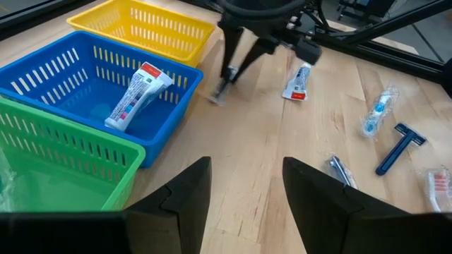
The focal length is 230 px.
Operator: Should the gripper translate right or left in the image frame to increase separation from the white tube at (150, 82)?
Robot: Right
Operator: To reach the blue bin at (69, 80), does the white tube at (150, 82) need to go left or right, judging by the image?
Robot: Left
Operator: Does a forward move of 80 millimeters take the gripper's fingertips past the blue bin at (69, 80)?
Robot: No
